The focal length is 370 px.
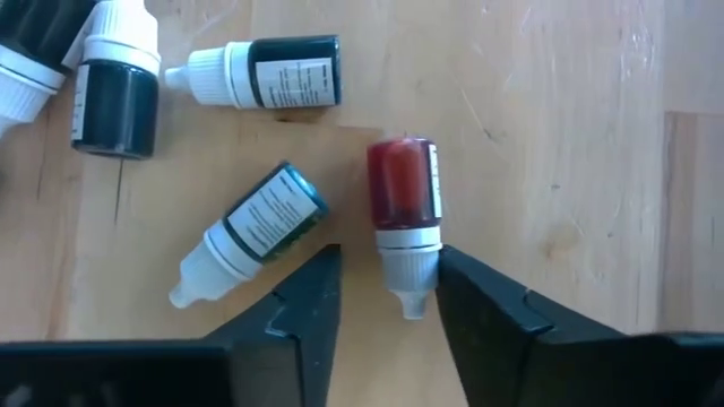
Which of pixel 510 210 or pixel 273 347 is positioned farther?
pixel 510 210

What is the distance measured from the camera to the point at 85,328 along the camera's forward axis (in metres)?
0.10

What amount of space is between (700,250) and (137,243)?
0.553ft

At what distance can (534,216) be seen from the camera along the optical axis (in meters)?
0.11

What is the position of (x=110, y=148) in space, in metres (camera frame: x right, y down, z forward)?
(-0.063, -0.013, 0.092)

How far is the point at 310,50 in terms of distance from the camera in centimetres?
9.3

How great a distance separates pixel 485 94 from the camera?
0.11m

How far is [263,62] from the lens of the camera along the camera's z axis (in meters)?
0.09

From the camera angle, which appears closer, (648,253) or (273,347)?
(273,347)

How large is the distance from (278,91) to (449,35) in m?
0.06

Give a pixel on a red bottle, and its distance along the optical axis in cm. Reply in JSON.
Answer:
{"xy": [403, 185], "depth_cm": 9.2}

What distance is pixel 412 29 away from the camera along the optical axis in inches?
4.36

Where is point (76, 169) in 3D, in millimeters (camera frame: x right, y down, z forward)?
(-81, -10, 105)

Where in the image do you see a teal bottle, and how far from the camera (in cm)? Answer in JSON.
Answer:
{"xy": [255, 231], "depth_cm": 9.1}

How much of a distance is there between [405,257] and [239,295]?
4.9 cm

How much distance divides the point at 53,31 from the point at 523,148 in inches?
5.11

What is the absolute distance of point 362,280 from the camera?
0.352 feet

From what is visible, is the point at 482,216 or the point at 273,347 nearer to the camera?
the point at 273,347

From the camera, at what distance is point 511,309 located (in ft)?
0.22
